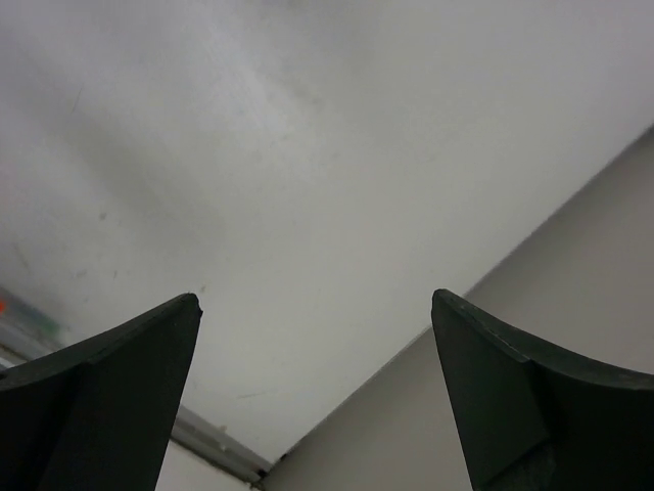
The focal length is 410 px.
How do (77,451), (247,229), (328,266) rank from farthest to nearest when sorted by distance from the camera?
(328,266) > (247,229) > (77,451)

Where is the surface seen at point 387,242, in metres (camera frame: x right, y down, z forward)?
(0.054, -0.005, 0.376)

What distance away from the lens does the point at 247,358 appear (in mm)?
360

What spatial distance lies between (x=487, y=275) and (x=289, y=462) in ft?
1.052

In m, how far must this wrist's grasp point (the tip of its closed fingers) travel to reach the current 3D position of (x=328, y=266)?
0.208

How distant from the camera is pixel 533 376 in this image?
2.98 inches

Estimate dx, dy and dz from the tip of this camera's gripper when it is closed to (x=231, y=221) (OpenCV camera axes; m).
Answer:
(-0.067, -0.039, 0.149)

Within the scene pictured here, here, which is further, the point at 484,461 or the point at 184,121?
the point at 184,121

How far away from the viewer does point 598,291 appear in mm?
460

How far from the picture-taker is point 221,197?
0.944 ft

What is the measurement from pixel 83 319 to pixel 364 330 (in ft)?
0.818

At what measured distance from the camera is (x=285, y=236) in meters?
0.325

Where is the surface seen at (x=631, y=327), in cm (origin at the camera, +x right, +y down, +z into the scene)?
(31.7, 8.3, 41.9)

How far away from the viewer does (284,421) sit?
1.379 ft

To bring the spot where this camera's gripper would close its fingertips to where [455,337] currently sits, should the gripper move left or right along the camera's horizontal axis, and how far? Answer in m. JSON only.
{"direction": "right", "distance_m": 0.043}

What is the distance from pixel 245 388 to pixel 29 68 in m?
0.289

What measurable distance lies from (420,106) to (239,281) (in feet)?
0.669

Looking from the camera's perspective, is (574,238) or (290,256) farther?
(574,238)

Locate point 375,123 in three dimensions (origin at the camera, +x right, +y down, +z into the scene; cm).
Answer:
(3.6, -9.8, 31.7)

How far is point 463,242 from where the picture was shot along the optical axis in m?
0.424

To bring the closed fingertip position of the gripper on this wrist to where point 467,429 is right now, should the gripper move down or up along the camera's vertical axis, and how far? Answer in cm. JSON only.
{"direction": "down", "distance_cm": 3.1}

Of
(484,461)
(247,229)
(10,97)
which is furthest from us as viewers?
(247,229)

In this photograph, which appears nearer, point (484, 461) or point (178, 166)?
point (484, 461)

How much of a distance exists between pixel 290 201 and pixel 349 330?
0.518ft

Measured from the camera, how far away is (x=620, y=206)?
1.711 ft

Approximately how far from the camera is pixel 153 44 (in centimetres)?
23.1

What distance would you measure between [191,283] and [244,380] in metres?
0.117
